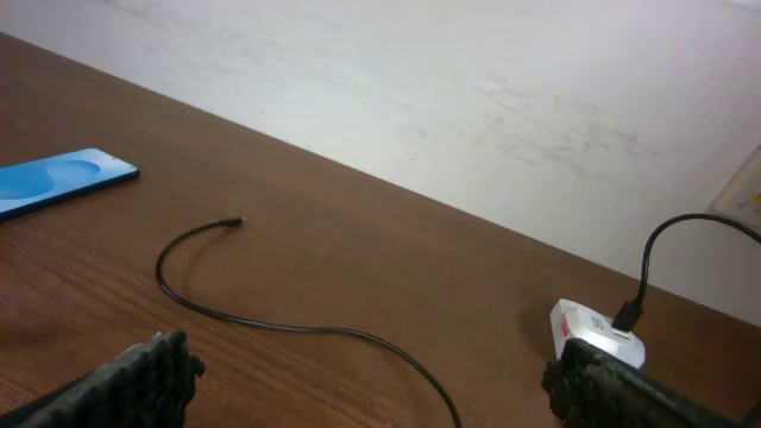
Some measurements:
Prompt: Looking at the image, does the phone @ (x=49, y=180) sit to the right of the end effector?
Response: no

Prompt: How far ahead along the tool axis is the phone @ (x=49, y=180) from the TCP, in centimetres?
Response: 28.6 cm

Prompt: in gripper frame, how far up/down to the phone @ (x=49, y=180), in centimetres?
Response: 5.7 cm down

